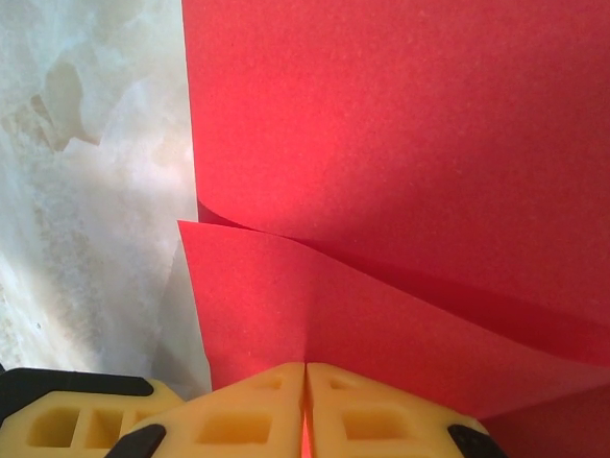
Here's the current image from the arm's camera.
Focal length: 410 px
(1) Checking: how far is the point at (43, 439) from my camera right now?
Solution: roughly 10.0 cm
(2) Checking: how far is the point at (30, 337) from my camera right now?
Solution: roughly 21.4 cm
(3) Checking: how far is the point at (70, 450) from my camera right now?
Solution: roughly 9.6 cm
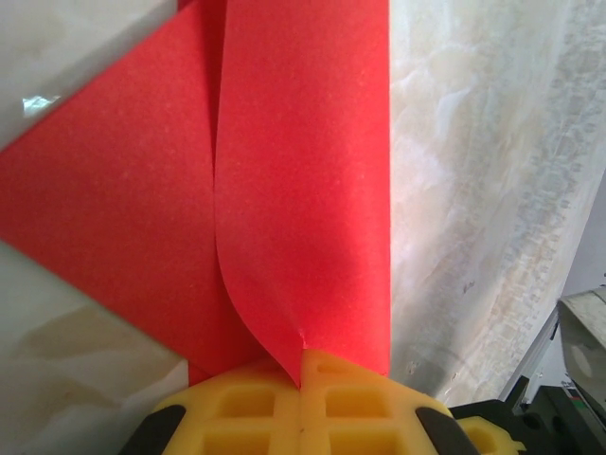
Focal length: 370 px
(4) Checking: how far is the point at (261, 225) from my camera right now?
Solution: roughly 6.8 cm
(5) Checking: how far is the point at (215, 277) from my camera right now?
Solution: roughly 6.6 cm
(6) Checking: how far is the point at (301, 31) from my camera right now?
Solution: roughly 6.0 cm
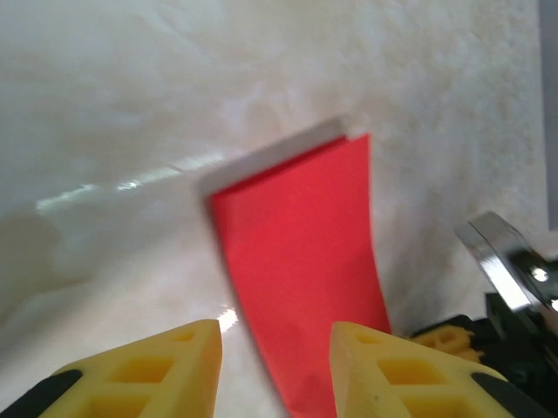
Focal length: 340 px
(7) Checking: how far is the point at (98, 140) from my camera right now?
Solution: roughly 10.6 cm
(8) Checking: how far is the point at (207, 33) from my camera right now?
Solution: roughly 12.9 cm
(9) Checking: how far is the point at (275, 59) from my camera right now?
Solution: roughly 15.1 cm
